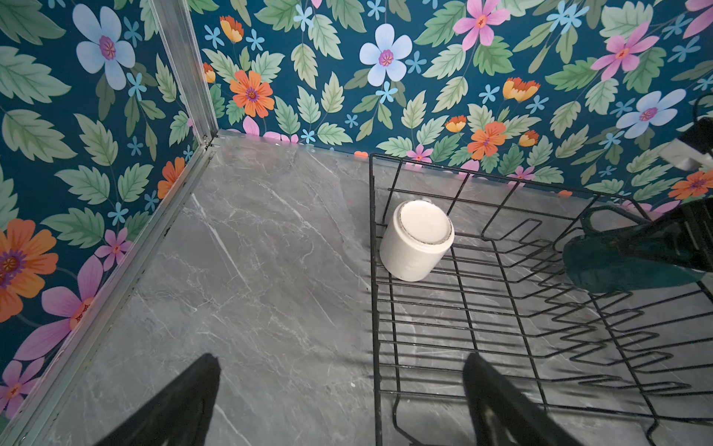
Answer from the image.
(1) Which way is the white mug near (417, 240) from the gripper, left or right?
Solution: right
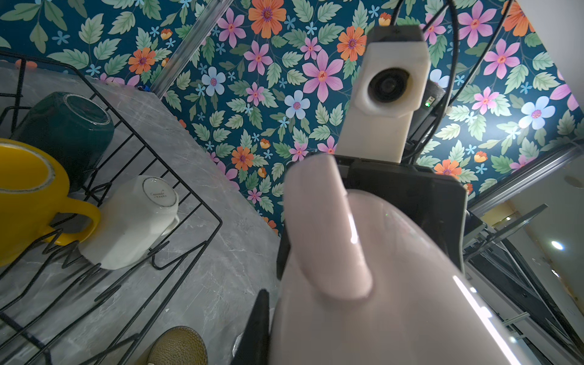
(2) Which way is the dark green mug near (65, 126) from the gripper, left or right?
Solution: left
